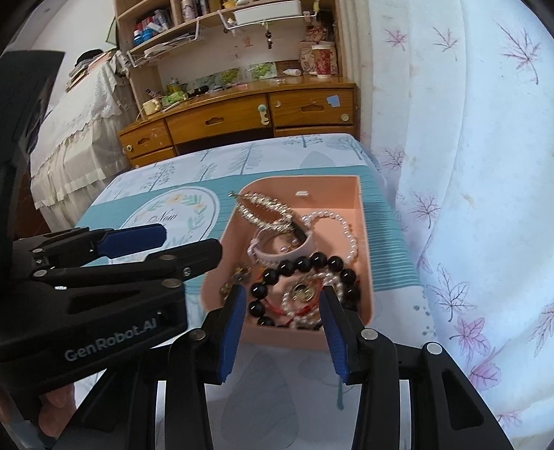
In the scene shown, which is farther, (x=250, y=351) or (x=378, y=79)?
(x=378, y=79)

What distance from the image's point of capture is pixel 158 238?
6.41 inches

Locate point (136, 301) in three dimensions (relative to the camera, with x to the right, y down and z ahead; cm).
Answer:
(-4.7, 2.4, 6.0)

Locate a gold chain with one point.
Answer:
(268, 207)

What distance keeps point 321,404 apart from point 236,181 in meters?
0.353

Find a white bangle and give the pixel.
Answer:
(283, 251)

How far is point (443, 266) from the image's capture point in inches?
10.99

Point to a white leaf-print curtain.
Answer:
(472, 169)

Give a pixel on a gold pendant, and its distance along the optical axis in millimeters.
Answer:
(301, 291), 192 millimeters

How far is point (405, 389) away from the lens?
123 mm

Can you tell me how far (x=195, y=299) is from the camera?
0.223 m

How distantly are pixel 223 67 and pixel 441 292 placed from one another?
5.062 ft

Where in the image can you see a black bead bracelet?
(308, 262)

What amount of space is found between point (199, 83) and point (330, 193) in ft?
4.696

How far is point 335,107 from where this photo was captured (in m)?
0.803

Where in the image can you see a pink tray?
(364, 242)

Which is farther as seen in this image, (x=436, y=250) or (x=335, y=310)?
(x=436, y=250)

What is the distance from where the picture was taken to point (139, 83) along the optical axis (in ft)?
3.270

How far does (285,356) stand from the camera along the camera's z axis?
16.9 centimetres

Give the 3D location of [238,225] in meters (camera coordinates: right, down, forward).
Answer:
(-0.041, 0.001, 0.234)

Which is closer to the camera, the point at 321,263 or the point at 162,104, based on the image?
the point at 321,263

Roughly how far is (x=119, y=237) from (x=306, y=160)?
34.8cm

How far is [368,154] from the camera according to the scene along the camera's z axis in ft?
2.128
